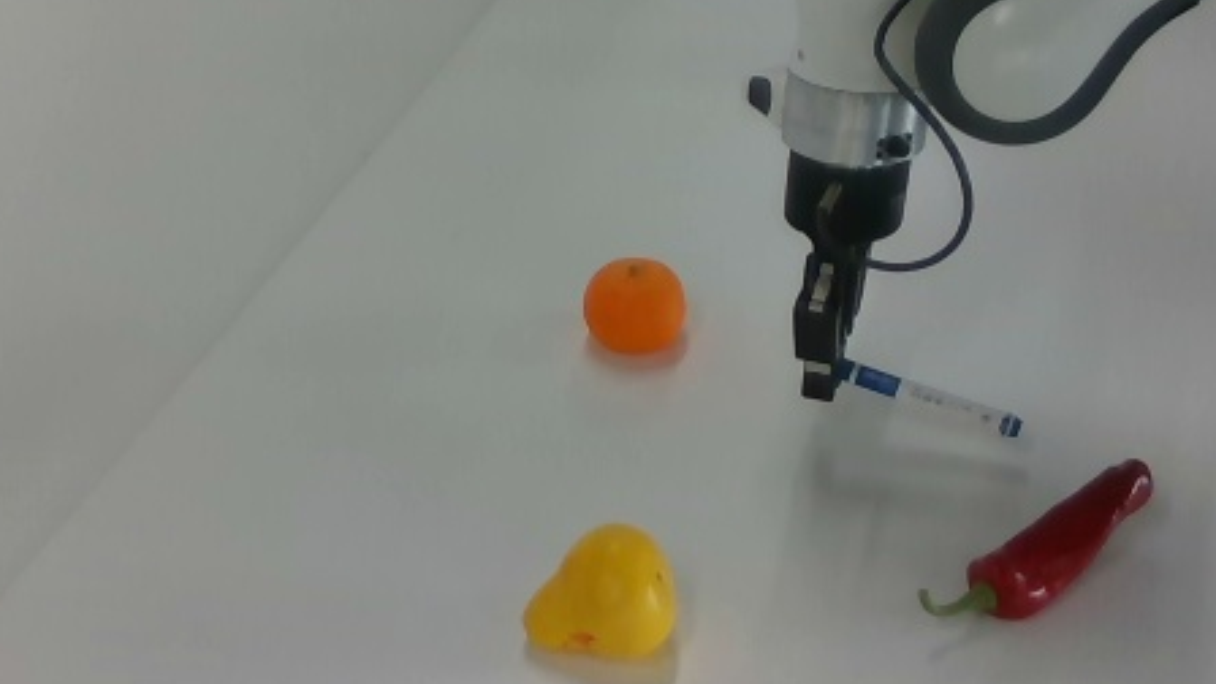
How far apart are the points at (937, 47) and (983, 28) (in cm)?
2.9
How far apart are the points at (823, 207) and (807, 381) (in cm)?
13.3
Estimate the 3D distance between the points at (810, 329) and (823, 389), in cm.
6.6
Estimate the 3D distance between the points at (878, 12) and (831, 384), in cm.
26.4
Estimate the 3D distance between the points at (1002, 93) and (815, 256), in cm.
20.3
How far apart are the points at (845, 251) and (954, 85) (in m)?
0.18
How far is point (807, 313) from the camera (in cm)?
101.9
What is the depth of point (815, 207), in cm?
101.4
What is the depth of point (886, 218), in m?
1.01
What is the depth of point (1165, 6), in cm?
82.1
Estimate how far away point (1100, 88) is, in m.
0.85
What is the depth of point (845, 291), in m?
1.05
